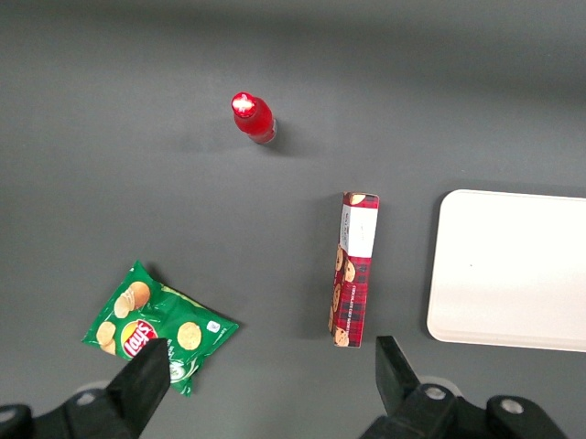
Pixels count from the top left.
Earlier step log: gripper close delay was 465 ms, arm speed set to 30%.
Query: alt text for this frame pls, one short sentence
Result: A robot gripper above a gray surface with a green snack bag, a red bottle, a red plaid cookie box and a cream tray.
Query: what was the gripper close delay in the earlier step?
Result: 465 ms
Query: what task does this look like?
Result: Probably picking up items and placing them on the tray
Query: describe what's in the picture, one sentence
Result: Black gripper fingers show at the bottom edge of a gray tabletop holding a green chip bag, a small red bottle, a tall red plaid box with cookies on it, and a cream rounded tray at the right.
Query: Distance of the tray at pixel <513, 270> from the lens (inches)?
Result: 23.7
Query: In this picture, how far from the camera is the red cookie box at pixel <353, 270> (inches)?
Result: 20.5
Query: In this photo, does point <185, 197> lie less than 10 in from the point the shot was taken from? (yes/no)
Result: No.
